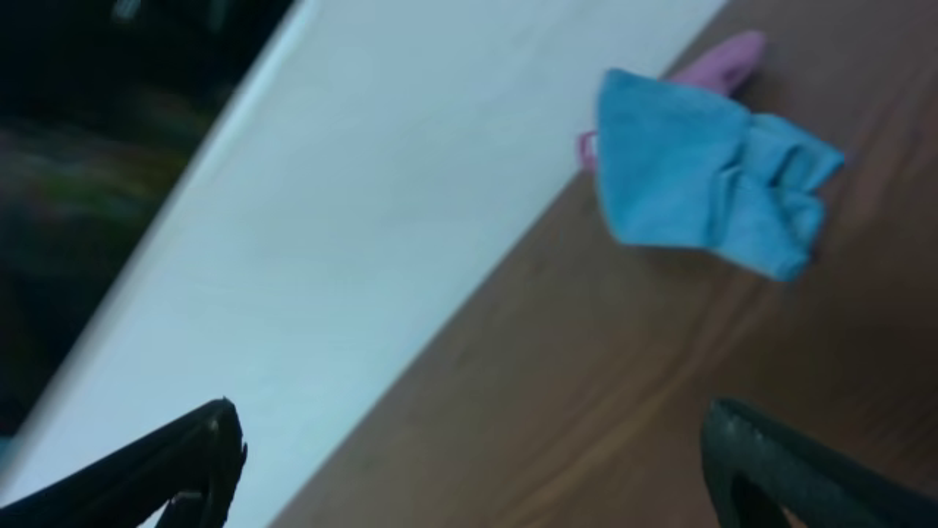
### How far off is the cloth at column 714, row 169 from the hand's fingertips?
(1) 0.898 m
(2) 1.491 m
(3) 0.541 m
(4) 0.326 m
4

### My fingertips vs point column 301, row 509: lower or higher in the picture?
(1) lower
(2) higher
2

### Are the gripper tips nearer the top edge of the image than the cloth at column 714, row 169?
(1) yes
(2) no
2

